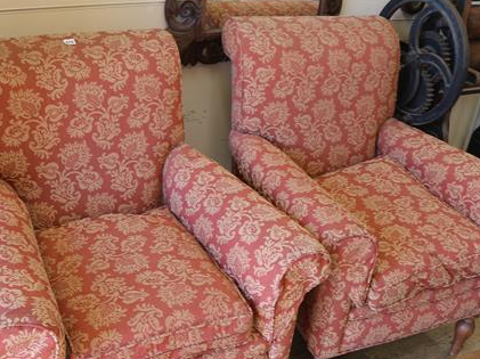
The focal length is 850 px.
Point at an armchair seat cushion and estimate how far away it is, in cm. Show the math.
Pixel: (138, 294)
Opposite edges: (45, 262), (250, 333)
Apparent size = sqrt((250 - 45)**2 + (333 - 262)**2) = 217 px
True size ~ 52.4 cm
Distance = focal length * true size / apparent size = 850 * 52.4 / 217 = 205.3 cm
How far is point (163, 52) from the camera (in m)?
2.363
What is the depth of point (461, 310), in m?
2.479
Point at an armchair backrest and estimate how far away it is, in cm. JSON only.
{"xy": [75, 117], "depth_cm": 228.2}
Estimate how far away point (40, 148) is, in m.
2.263
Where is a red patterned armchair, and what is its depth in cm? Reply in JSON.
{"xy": [115, 243], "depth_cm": 223.3}
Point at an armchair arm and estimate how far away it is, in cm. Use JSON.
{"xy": [10, 293], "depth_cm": 182.0}
